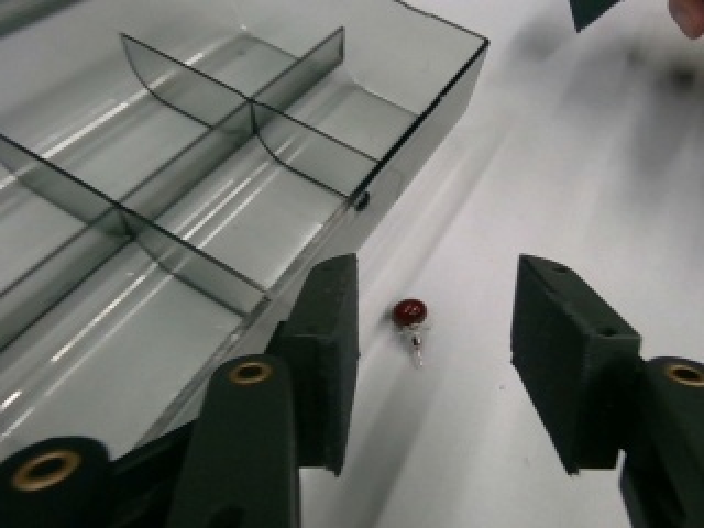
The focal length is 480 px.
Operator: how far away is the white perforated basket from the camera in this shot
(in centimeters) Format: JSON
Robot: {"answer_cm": null}
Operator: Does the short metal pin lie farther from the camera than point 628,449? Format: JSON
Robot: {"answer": true}
